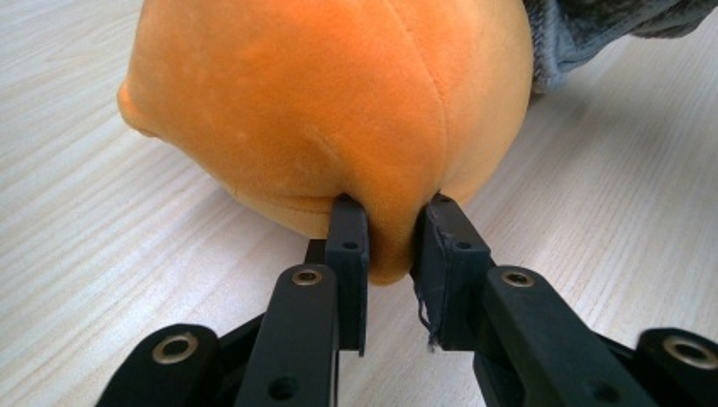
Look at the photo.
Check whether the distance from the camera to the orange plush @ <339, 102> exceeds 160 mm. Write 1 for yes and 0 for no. 0
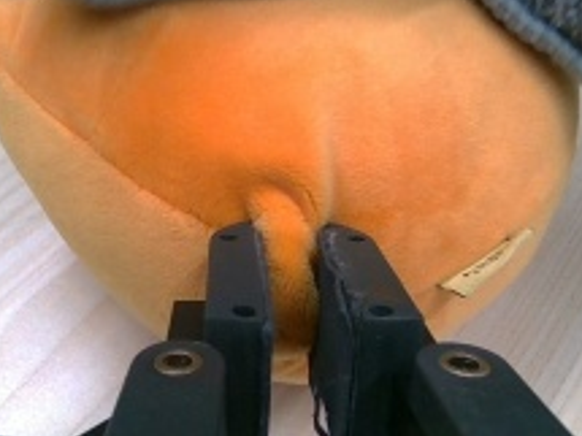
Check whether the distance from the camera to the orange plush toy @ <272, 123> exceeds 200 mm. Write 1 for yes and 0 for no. 0
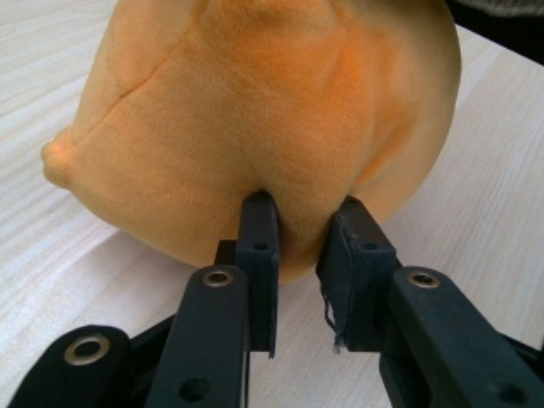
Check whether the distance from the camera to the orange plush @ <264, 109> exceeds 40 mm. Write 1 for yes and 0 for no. 1
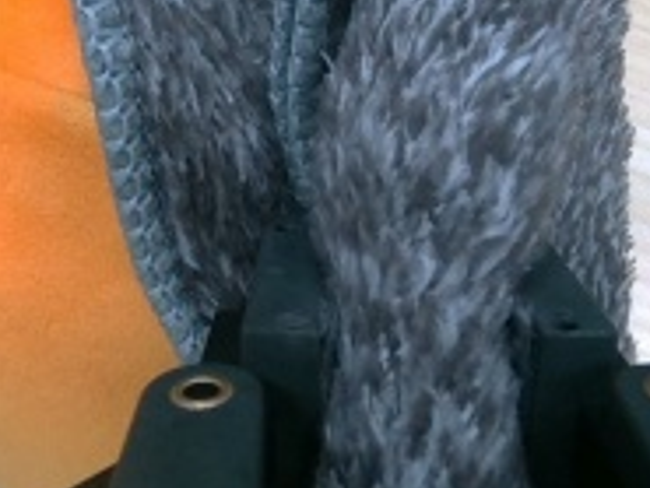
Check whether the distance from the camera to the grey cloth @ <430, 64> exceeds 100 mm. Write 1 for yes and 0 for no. 0
